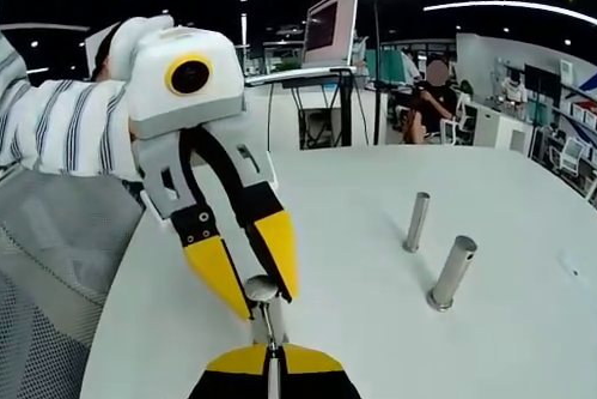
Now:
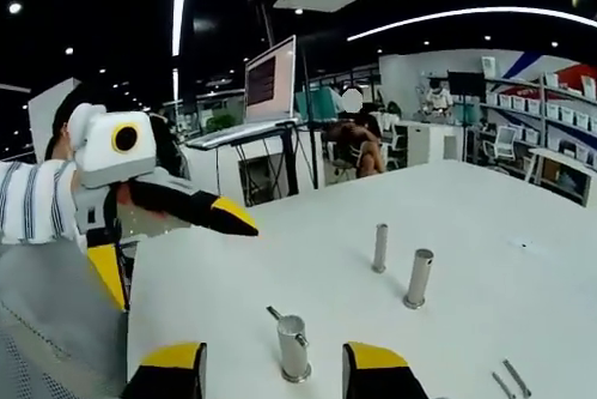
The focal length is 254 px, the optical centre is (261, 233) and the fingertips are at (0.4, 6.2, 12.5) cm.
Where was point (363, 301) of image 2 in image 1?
[381, 282]
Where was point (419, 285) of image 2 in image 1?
[450, 282]
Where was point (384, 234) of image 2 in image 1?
[424, 206]
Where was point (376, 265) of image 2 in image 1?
[408, 242]
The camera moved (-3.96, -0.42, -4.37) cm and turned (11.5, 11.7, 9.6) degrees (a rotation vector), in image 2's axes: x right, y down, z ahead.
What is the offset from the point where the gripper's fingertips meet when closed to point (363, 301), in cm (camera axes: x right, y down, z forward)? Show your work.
Match in image 1: (381, 282)
Lens distortion: large, but it mostly cancels out here
Corrected for the turn = (381, 282) rotated by (-11.5, -11.7, -9.6) degrees = (337, 315)
Disparity in x = 337 - 363 = -26 px
Pixels from centre = 337 - 261 = 76 px
Depth = (focal length * move right - pixels from centre * move ahead) / disparity = (254 * (-3.96) - 76 * (-4.37)) / (-26) = (-1005.84 - (-332.12)) / (-26) = -673.72 / (-26) = 25.9 cm
Right of the camera ~ 11.3 cm
Down from the camera ~ 7.5 cm
Offset = (right, down, depth) - fingertips = (11.3, 7.5, 25.9) - (0.4, 6.2, 12.5) = (10.9, 1.3, 13.4) cm
Would the fingertips close on that exact spot? no
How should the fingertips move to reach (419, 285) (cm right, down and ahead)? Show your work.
Match in image 1: (450, 282)
Lens distortion: too large to triangulate
Depth ~ 22.0 cm
Right of the camera ~ 16.2 cm
Down from the camera ~ 5.4 cm
Offset = (right, down, depth) - fingertips = (16.2, 5.4, 22.0) - (0.4, 6.2, 12.5) = (15.8, -0.8, 9.5) cm
Would the fingertips close on that exact spot? no
